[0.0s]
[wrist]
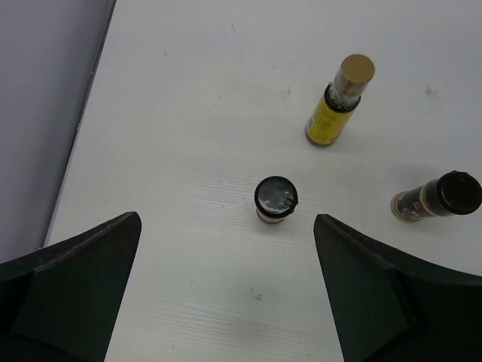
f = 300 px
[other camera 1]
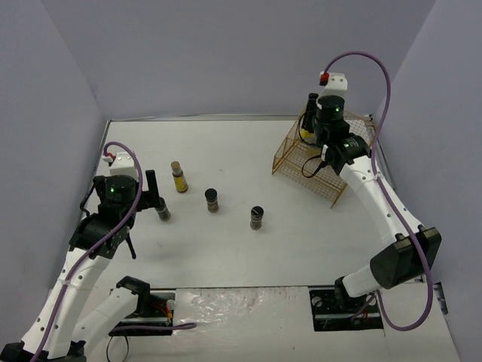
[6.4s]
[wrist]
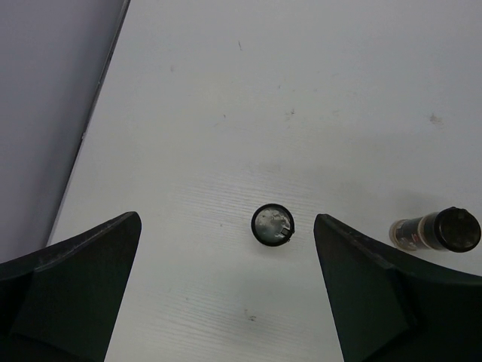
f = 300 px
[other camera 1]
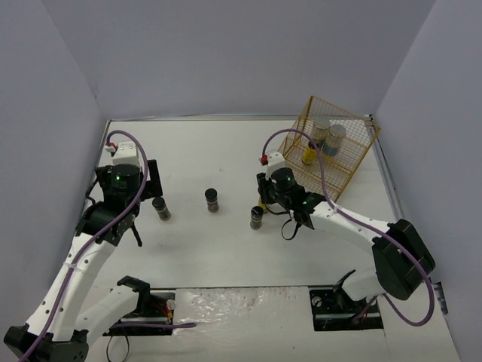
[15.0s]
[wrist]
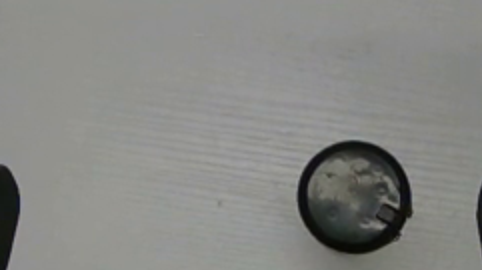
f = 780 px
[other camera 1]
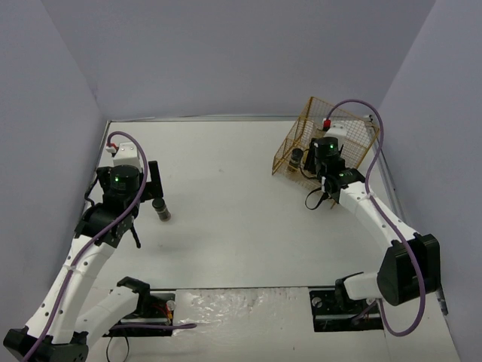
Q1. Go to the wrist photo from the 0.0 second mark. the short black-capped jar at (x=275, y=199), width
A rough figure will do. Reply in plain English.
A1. The width across the short black-capped jar at (x=275, y=199) works out to 4cm.

